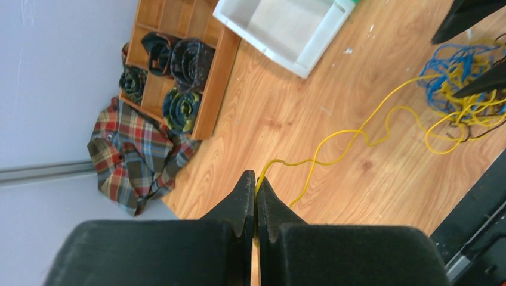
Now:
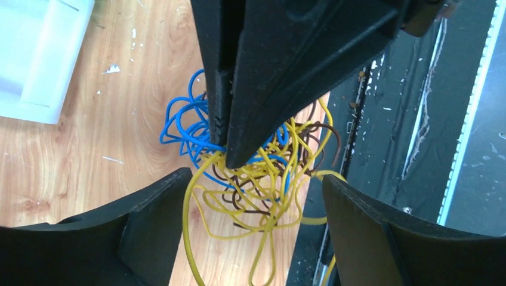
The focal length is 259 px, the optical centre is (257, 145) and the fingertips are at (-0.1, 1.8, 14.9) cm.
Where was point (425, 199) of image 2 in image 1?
out of view
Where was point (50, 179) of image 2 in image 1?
[286, 111]
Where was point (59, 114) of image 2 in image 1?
[309, 73]
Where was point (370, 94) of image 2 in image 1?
out of view
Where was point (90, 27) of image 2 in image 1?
[345, 22]
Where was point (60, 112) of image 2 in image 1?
[309, 73]
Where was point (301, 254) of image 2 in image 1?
[441, 238]
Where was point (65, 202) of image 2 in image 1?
[289, 128]
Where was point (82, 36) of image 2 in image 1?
[339, 27]
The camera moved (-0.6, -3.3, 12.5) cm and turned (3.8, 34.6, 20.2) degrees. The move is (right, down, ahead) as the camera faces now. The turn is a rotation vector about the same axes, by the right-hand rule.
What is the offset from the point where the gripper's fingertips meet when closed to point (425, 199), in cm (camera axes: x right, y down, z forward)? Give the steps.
Match in image 1: out of view, so can't triangulate
Estimated depth ≈ 29.2 cm
Right of the camera ≈ 19.2 cm
Down from the camera ≈ 6.1 cm
From the fingertips = (right, down, depth) − fingertips = (19.2, 6.1, 29.2) − (-0.1, 1.8, 14.9) = (19.3, 4.3, 14.3) cm
Between the fingers? no
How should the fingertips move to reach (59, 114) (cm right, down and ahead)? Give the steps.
Match in image 1: (309, 73)
Lens distortion: small
Without the rotation = (309, 73) rotated by (-3.8, -34.6, -20.2) degrees = (121, 101)
Shift in x = 121 − 59 = 62 px
Pixels from centre = 121 − 257 = -136 px
Depth = (focal length × move right − pixels from centre × move ahead) / shift = (259 × (-0.6) − (-136) × 12.5) / 62 = (-155.4 − (-1700)) / 62 = 1544.6 / 62 = 24.9 cm
Right of the camera ≈ -19.4 cm
Down from the camera ≈ -3.0 cm
From the fingertips = (right, down, depth) − fingertips = (-19.4, -3.0, 24.9) − (-0.1, 1.8, 14.9) = (-19.3, -4.8, 10.0) cm
Between the fingers? no
